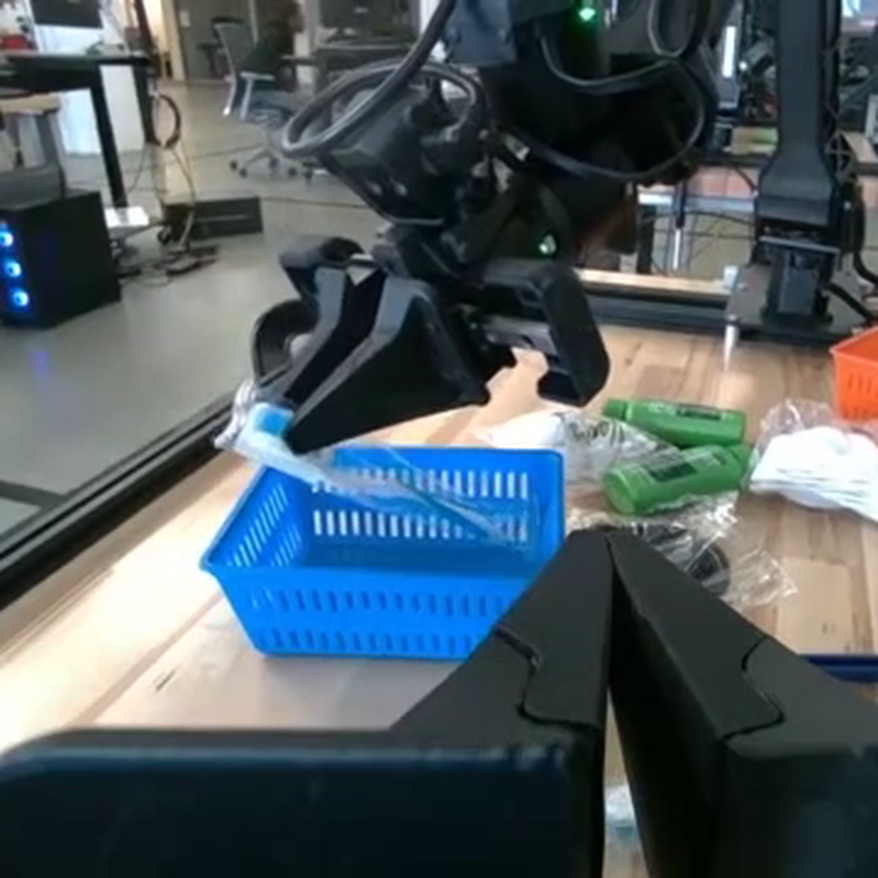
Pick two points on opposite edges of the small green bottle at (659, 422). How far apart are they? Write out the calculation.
Real span ≈ 9.3 cm
Endpoints: (605, 416), (743, 433)
Apparent span = √((743 - 605)² + (433 - 416)²) = 139 px
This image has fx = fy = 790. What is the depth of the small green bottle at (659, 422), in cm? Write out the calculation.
Distance from the camera = focal length · real span / apparent span = 790 · 9.3 / 139 = 52.9 cm
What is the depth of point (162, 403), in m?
2.548
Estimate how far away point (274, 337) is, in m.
0.678
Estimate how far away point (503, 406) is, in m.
0.609
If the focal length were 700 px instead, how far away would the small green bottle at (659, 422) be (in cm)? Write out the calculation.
Distance from the camera = focal length · real span / apparent span = 700 · 9.3 / 139 = 46.8 cm
